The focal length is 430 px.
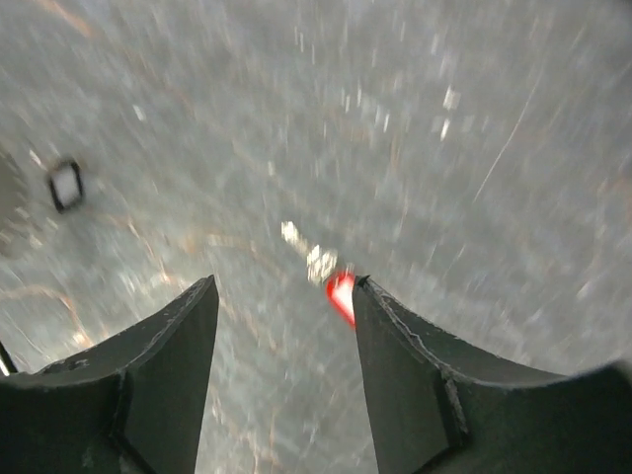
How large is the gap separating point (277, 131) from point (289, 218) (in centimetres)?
6.5

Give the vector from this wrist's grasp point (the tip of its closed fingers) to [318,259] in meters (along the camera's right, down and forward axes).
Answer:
(0.012, -0.002, 0.138)

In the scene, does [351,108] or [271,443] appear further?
[351,108]

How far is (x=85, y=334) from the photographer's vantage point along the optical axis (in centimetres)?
26.6

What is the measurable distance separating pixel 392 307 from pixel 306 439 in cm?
18.6

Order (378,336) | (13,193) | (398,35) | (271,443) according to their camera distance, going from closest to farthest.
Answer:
1. (378,336)
2. (271,443)
3. (13,193)
4. (398,35)

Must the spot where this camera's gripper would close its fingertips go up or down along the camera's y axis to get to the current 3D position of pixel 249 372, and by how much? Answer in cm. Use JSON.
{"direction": "down", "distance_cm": 6.9}

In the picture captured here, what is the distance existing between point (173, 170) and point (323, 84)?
12.5 centimetres

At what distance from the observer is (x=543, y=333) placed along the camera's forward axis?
0.287 meters

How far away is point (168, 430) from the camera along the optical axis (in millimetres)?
84

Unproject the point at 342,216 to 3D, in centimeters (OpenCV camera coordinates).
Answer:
(1.7, -1.4, 29.4)

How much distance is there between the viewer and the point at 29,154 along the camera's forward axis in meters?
0.289

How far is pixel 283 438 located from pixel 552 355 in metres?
0.181

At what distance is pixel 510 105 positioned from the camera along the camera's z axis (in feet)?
1.049

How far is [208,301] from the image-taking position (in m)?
0.126

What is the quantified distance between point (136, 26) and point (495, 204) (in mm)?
294

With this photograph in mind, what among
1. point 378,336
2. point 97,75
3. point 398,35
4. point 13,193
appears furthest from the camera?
point 398,35

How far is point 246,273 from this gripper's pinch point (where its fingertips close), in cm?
13.7

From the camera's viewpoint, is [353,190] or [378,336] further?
[353,190]

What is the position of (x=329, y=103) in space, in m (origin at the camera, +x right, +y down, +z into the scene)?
(0.009, -0.097, 0.311)

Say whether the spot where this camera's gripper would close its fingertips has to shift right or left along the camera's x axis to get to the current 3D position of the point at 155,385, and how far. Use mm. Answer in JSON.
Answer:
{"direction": "left", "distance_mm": 18}

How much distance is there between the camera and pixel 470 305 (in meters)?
0.287

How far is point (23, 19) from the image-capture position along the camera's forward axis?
31.0 cm

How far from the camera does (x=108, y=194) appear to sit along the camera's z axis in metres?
0.287

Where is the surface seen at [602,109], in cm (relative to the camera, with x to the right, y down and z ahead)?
(20.9, -9.4, 32.4)

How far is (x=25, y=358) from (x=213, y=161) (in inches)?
7.01
